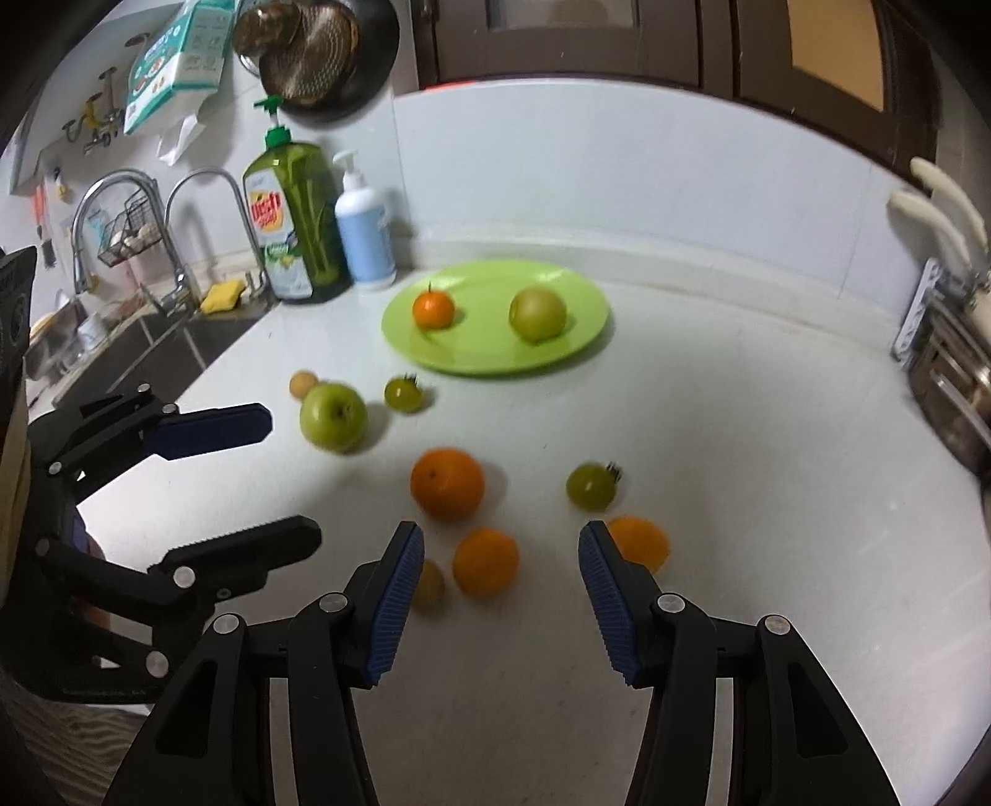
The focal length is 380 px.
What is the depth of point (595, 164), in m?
0.35
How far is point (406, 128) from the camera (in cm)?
35.9
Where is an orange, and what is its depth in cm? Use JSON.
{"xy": [487, 558], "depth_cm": 17.4}
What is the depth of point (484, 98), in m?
0.31
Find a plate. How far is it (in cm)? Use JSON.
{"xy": [480, 342], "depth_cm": 34.1}
